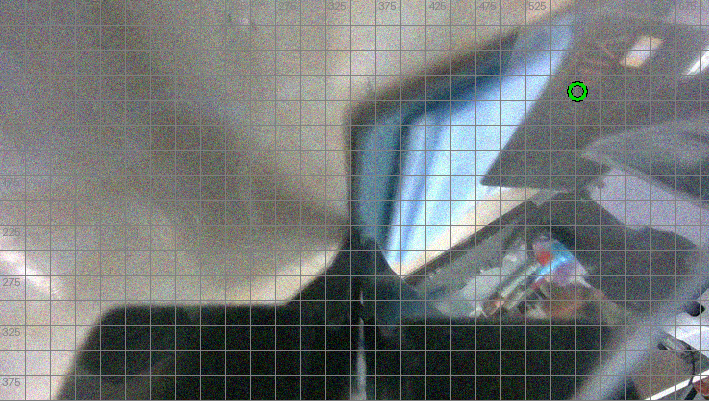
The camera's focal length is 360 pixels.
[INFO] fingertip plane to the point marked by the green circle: 0.041 m
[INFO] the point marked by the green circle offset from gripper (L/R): right 0.085 m
